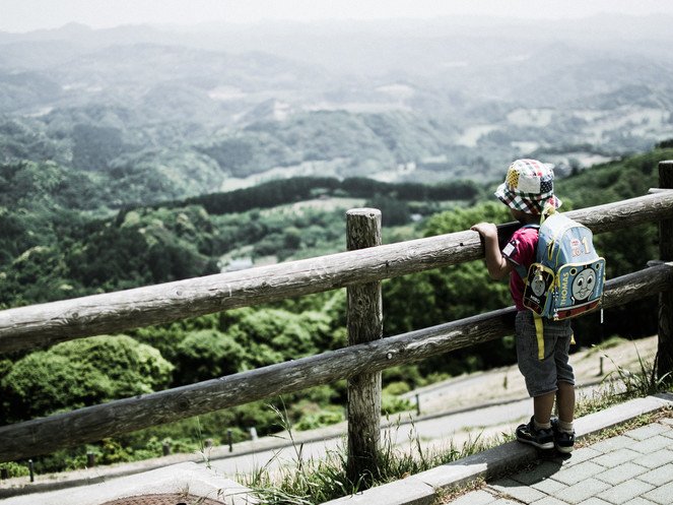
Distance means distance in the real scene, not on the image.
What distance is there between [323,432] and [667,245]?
1537 centimetres

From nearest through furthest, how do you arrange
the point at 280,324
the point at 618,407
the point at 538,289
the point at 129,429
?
the point at 129,429, the point at 538,289, the point at 618,407, the point at 280,324

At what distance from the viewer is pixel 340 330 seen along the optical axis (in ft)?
138

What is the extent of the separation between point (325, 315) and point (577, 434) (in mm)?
39261

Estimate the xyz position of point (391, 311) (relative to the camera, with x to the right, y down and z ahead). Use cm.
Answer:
(328, 353, 4299)

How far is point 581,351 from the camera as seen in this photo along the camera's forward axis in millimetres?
33041

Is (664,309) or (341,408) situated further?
(341,408)

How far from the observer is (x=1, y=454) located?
9.76 ft

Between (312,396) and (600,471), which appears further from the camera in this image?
(312,396)

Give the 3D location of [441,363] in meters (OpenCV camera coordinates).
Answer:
(6.23, 6.60, 42.79)

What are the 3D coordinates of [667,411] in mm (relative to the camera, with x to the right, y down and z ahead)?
(2228, 1066, 4842)

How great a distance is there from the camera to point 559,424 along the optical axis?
4.24m

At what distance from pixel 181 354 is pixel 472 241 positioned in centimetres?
3419

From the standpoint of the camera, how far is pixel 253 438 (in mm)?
25965

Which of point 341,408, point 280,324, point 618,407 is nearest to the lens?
point 618,407

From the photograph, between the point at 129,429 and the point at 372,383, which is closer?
the point at 129,429

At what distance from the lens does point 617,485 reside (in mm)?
3810

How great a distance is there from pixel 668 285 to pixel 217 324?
38.7 meters

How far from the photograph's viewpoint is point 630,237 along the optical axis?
44.5m

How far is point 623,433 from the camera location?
455cm

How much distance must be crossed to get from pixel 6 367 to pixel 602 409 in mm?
30661

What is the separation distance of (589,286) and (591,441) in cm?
108

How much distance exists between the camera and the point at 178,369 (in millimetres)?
37011
